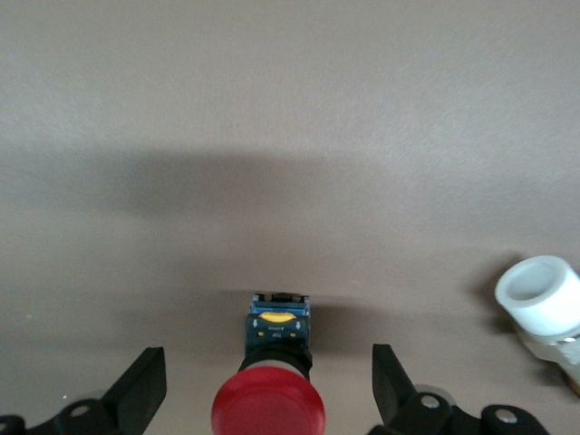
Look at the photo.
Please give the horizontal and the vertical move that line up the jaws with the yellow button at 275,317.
right: 0.2 centimetres and up: 2.0 centimetres
